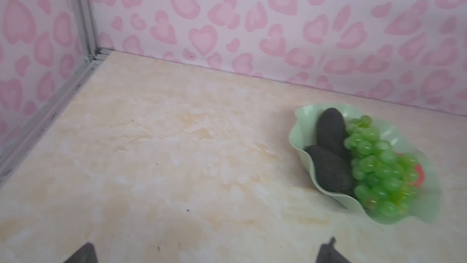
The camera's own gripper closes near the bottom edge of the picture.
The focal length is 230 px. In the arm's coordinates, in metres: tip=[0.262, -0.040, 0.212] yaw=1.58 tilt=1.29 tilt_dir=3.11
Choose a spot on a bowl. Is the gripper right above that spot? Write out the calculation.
Bowl: at (426, 205)
Spot straight below the gripper: below the image
Gap right in the image ≈ 0.331 m
Gap up in the image ≈ 0.123 m
Image right, in the arm's axes = (cos(yaw), sin(yaw)) = (cos(1.58), sin(1.58)) = (-0.009, 1.000)
Image up, in the arm's axes = (-sin(yaw), cos(yaw)) = (-1.000, -0.009)
Move = gap right × image right + gap up × image up = 0.331 × (-0.009, 1.000) + 0.123 × (-1.000, -0.009) = (-0.126, 0.330) m
Goal = tip + move = (0.262, -0.040) + (-0.126, 0.330) = (0.136, 0.290) m
Distance to move = √((-0.126)² + 0.330²) = 0.353 m
Lined up (within 0.02 m)? 0.353 ≥ 0.02, so no
